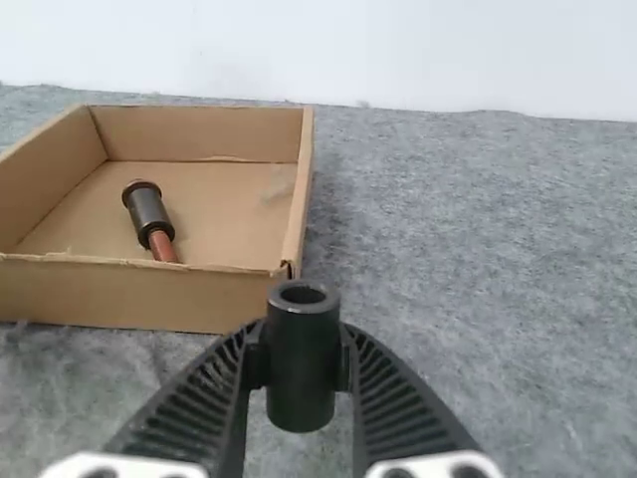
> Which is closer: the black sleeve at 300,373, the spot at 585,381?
The black sleeve at 300,373, I think.
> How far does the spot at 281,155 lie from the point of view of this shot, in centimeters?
The spot at 281,155 sits about 30.0 cm away.
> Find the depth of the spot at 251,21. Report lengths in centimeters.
Depth: 38.1 cm.
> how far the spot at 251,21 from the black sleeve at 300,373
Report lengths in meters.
Approximately 0.351 m.
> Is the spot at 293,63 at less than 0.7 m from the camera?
yes
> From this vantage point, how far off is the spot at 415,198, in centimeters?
Looks like 27.8 cm.
